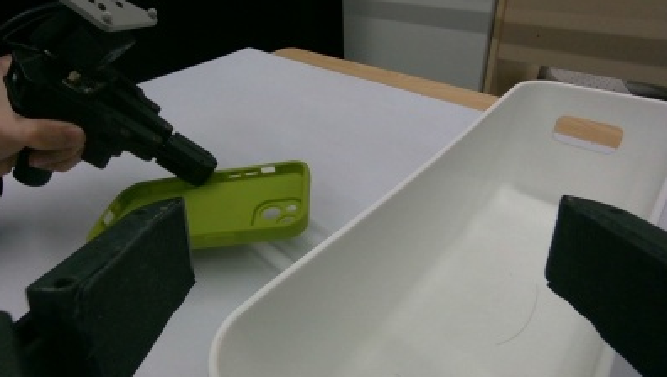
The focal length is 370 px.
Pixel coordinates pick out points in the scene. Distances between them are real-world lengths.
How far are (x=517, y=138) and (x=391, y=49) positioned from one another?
62.94 inches

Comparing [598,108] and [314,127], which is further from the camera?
[314,127]

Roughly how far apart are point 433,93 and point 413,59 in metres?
1.263

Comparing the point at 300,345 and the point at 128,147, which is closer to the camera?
the point at 300,345

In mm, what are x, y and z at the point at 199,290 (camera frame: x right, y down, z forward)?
(-92, 70, 252)

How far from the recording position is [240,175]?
0.947 ft

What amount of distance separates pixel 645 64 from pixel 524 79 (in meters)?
0.645

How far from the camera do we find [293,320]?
5.83 inches

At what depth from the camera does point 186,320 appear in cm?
23.3

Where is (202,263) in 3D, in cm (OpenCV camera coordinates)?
(-9.7, 5.6, 27.2)

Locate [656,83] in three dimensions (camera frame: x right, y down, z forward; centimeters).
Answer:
(101.3, -33.1, 113.6)

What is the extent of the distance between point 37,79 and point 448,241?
28.5 centimetres

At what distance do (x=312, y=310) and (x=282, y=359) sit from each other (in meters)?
0.023

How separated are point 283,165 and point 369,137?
5.89 inches

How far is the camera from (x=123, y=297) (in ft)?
0.215

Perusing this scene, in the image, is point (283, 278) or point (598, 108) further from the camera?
point (598, 108)

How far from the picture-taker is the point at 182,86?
0.580m

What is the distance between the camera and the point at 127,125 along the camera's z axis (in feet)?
0.834

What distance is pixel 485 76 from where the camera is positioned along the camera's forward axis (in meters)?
1.492

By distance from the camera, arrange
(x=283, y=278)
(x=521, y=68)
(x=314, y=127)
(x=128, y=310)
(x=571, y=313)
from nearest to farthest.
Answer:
(x=128, y=310) < (x=283, y=278) < (x=571, y=313) < (x=314, y=127) < (x=521, y=68)

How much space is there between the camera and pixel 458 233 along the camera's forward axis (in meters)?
0.266

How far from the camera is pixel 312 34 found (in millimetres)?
1353

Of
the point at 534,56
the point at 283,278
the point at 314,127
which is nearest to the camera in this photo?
the point at 283,278
